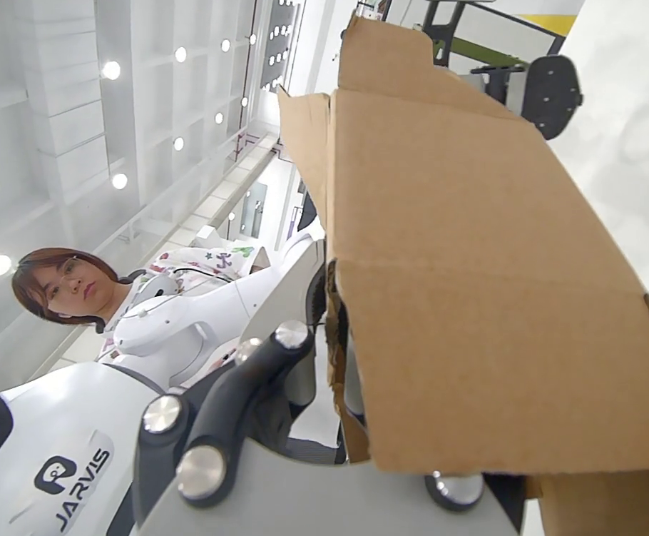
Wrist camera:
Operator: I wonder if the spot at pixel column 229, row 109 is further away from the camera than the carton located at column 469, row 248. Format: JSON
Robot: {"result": true}
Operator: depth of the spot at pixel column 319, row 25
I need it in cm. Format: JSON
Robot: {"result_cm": 553.9}
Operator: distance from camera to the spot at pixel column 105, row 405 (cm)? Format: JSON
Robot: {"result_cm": 39.9}
